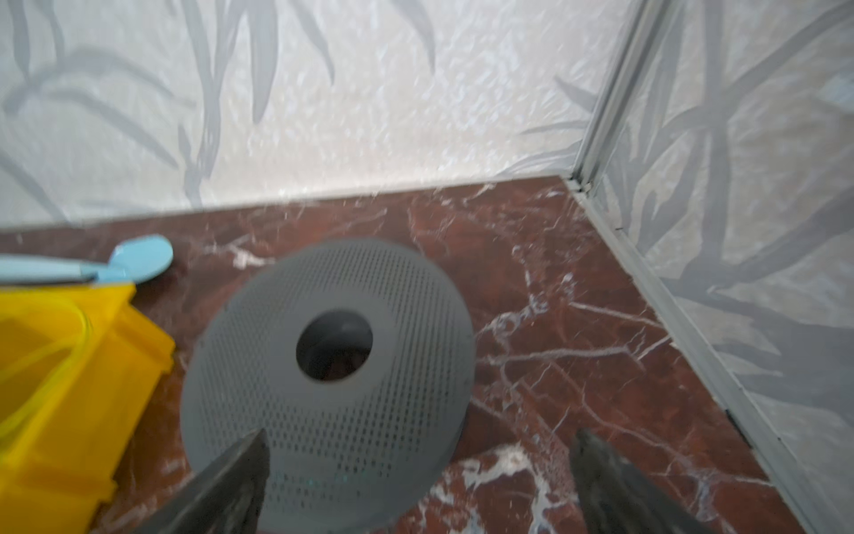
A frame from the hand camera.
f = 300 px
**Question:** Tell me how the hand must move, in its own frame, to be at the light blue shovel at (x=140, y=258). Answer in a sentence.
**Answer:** In the end effector's own frame, reaching the light blue shovel at (x=140, y=258) takes a move of 32.4cm to the left, 6.3cm down and 26.6cm forward.

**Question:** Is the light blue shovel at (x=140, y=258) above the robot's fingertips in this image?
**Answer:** Yes.

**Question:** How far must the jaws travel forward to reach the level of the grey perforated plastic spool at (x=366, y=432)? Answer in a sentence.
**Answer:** The along-axis distance from the fingertips to the grey perforated plastic spool at (x=366, y=432) works out to 5.9cm.

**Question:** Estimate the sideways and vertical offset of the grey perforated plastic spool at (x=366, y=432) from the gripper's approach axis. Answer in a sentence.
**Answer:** The alignment correction needed for the grey perforated plastic spool at (x=366, y=432) in the end effector's frame is 2.8cm to the left and 7.6cm down.

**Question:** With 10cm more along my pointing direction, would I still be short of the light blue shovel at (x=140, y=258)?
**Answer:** yes

